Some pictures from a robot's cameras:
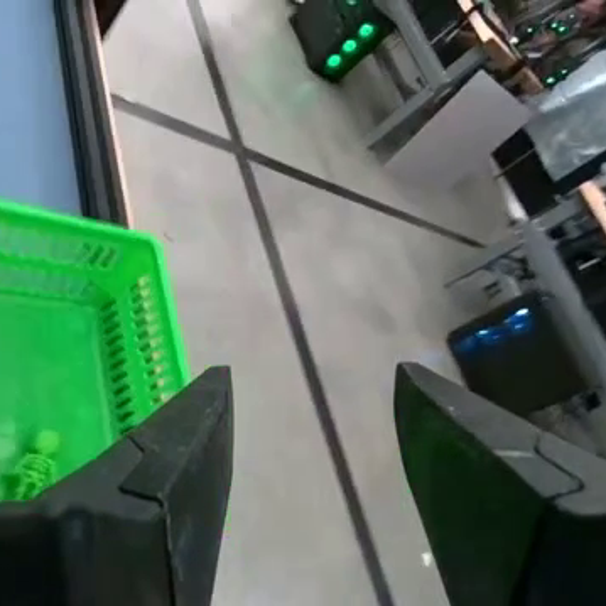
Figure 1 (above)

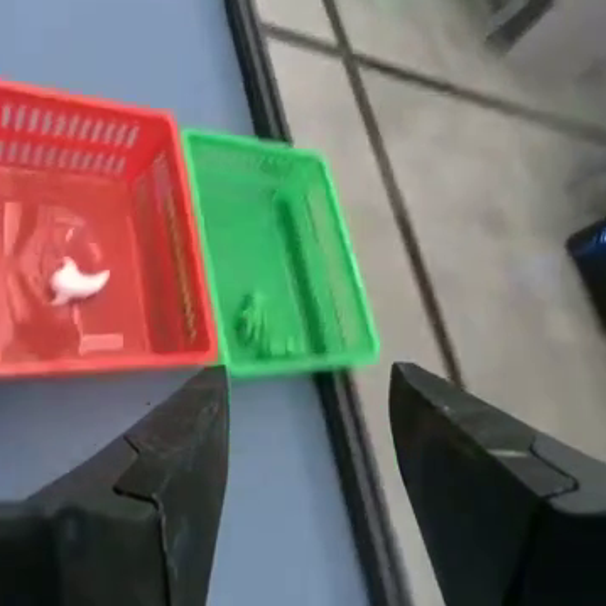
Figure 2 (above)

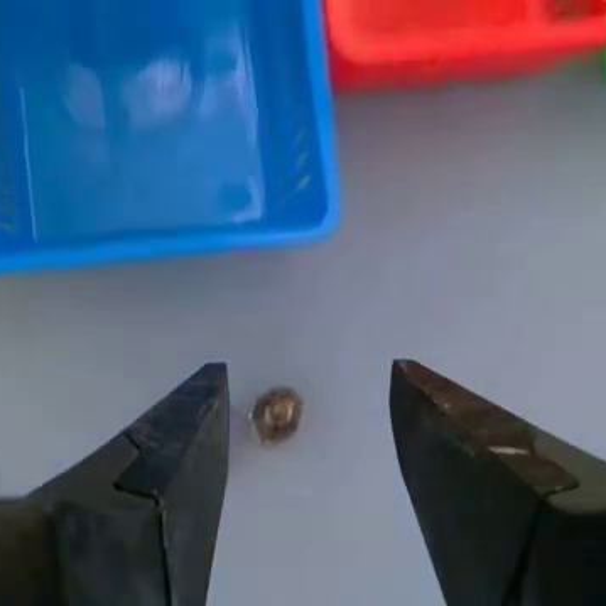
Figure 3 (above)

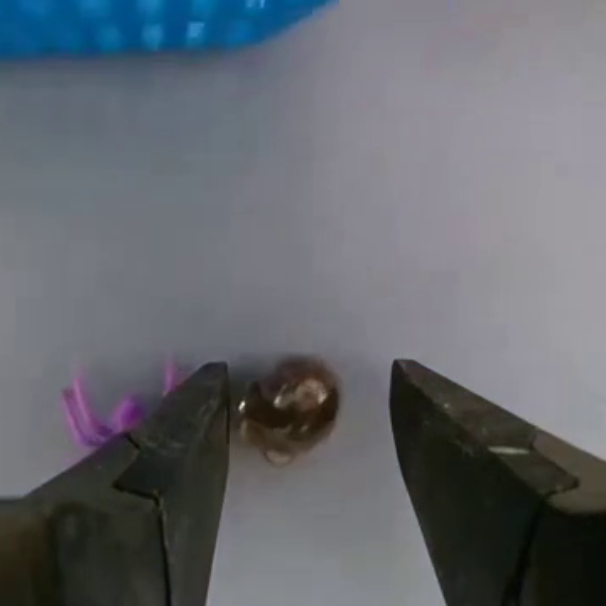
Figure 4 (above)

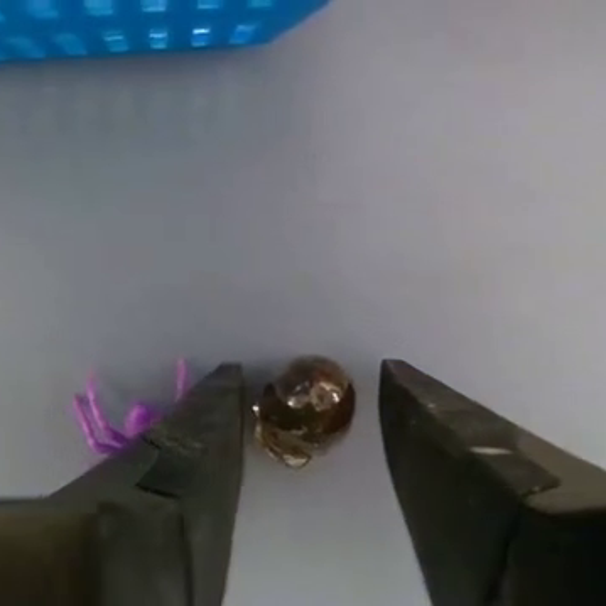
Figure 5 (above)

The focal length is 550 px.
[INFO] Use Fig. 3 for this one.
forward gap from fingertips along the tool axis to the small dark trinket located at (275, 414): 3 inches
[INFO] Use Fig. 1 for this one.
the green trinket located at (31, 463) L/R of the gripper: left
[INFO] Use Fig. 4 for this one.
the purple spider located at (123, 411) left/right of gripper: left
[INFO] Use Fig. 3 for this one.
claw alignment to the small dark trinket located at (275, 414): 0 inches to the left and 2 inches down
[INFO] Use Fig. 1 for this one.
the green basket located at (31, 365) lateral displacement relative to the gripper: 5 inches to the left
